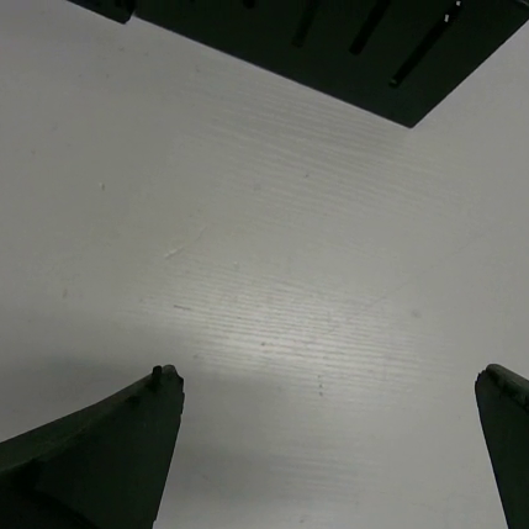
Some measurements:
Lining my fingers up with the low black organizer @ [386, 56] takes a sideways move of 3.3 cm to the right.
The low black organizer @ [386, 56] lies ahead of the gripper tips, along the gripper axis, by 19.6 cm.
